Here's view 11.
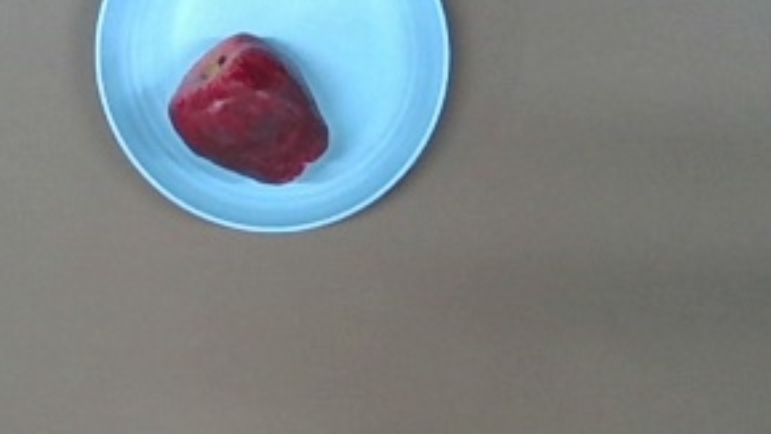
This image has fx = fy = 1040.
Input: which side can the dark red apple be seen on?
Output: left
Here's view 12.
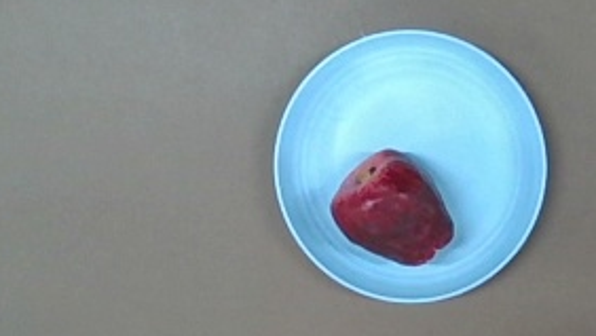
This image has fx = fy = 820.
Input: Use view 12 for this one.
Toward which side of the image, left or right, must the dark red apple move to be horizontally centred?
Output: left
